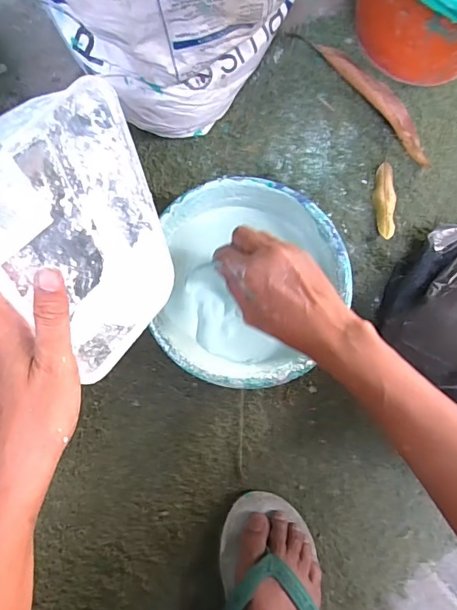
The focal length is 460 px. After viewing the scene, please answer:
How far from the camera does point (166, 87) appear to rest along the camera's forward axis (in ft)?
1.403

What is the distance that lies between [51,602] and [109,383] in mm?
212

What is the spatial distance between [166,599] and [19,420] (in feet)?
1.074

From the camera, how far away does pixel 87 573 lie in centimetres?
46.0

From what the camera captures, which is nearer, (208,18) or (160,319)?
(208,18)

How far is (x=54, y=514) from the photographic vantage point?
17.48 inches

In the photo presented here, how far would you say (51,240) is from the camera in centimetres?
29.5

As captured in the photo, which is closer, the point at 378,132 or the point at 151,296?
the point at 151,296

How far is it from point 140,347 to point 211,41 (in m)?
0.293

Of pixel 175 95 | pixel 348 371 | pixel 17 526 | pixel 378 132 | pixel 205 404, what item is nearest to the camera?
pixel 17 526

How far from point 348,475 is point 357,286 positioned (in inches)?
8.17

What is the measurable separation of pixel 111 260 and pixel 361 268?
0.298m

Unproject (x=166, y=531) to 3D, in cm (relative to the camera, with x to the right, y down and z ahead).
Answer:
(-6.4, 23.3, 47.3)

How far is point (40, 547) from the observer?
440 millimetres

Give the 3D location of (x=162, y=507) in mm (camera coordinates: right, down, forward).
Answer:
(-67, 209, 472)

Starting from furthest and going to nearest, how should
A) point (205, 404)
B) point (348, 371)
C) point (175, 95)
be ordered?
point (205, 404) > point (175, 95) > point (348, 371)

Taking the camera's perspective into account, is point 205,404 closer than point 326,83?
Yes

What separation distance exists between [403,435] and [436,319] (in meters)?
0.155

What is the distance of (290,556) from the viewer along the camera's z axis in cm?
45.9

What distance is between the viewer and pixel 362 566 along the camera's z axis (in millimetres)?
495

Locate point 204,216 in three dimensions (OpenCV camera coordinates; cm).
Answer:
(-2.5, -9.1, 47.1)

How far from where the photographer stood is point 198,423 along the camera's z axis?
48.1 centimetres

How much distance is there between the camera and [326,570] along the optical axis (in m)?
0.492
